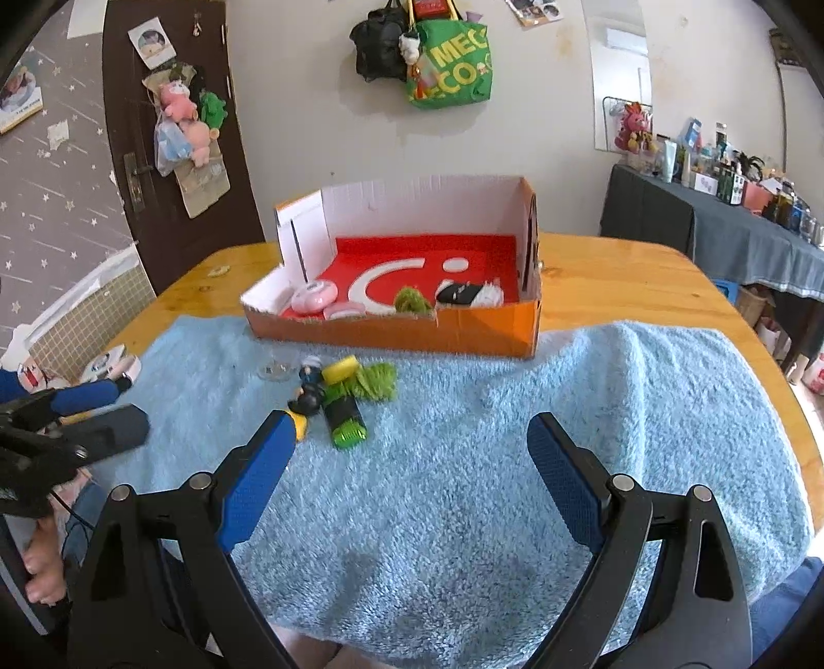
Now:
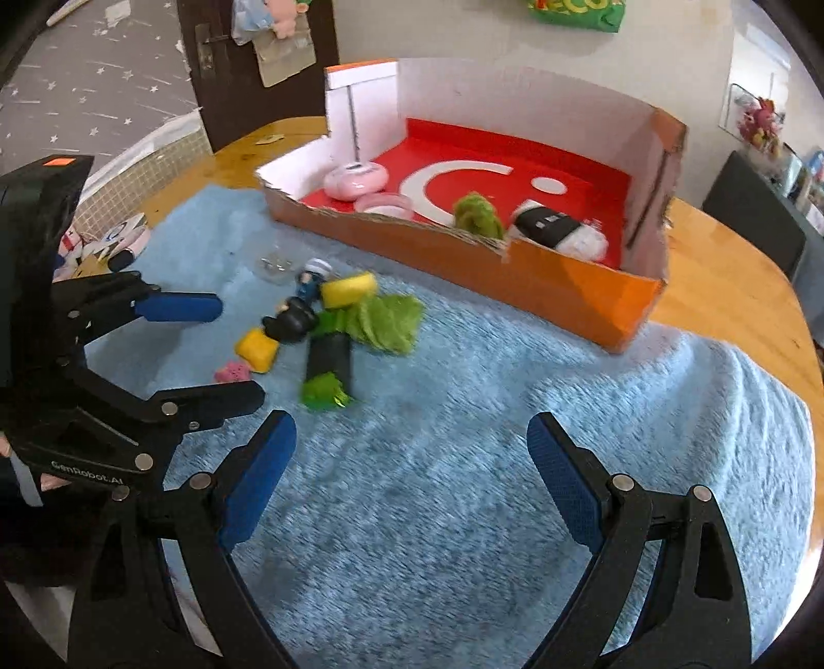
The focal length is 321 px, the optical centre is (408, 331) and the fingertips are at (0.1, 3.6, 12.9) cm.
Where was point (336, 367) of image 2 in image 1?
[352, 415]
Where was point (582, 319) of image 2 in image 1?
[499, 344]
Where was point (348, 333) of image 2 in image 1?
[353, 393]
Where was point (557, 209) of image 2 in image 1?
[464, 280]
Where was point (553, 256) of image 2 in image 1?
[466, 311]
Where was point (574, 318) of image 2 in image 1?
[494, 346]
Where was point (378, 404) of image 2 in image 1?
[385, 432]
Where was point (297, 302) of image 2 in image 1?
[309, 386]
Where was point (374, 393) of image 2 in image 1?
[380, 426]
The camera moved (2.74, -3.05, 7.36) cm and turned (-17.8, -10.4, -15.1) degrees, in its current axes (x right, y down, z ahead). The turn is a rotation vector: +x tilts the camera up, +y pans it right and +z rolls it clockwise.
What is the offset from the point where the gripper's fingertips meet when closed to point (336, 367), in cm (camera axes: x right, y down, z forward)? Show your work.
In image 1: (352, 415)
Lens distortion: small
Without the rotation = (352, 415) rotated by (17.8, 10.4, 15.1) degrees = (405, 305)
Shift in x = 405 - 336 = 69 px
Pixels from centre = 405 - 408 = -3 px
Depth = (focal length × move right - pixels from centre × move ahead) / shift = (321 × 2.74 - (-3) × 7.36) / 69 = (879.54 - (-22.08)) / 69 = 901.62 / 69 = 13.1 cm
Right of the camera = (x - centre x) × depth / focal length = (336 - 408) × 13.1 / 321 = -2.9 cm
Down from the camera = (y - centre y) × depth / focal length = (367 - 331) × 13.1 / 321 = 1.5 cm
Offset = (right, down, depth) - fingertips = (-2.9, 1.5, 13.1) - (0.1, 3.6, 12.9) = (-3.0, -2.1, 0.2) cm
Between the fingers? no
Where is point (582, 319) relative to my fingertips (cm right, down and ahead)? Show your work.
In image 1: (499, 344)
Lens distortion: too large to triangulate
Depth ≈ 13.5 cm
Right of the camera ≈ 8.2 cm
Down from the camera ≈ -0.6 cm
Offset = (right, down, depth) - fingertips = (8.2, -0.6, 13.5) - (0.1, 3.6, 12.9) = (8.1, -4.2, 0.6) cm
Between the fingers? no
